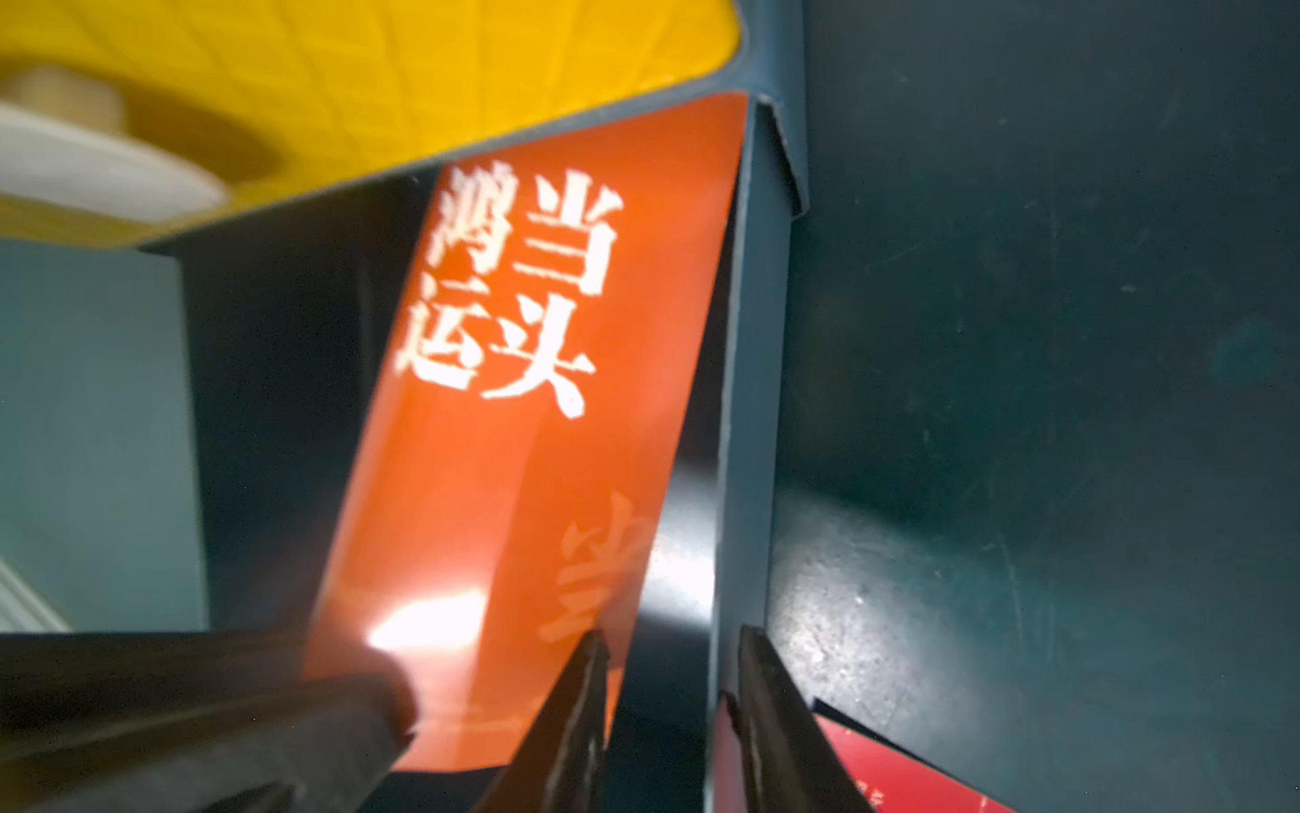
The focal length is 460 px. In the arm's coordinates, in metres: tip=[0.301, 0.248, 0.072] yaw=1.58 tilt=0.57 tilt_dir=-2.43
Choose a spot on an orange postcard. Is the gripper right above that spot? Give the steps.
Orange postcard: pixel (507, 435)
Where the gripper would land: (730, 559)
Error right in the picture ≈ -0.026 m
Error up in the picture ≈ 0.044 m
Picture right, in the arm's axes = (cos(yaw), sin(yaw)) = (cos(1.58), sin(1.58)) = (-0.009, 1.000)
Picture up, in the arm's axes = (-sin(yaw), cos(yaw)) = (-1.000, -0.009)
Move = error right · picture right + error up · picture up = -0.026 · (-0.009, 1.000) + 0.044 · (-1.000, -0.009) = (-0.044, -0.026) m
Goal = tip + move = (0.301, 0.248) + (-0.044, -0.026) = (0.257, 0.222) m
Distance to move = √((-0.044)² + (-0.026)²) = 0.051 m
Lined up (within 0.02 m)? 0.051 ≥ 0.02, so no
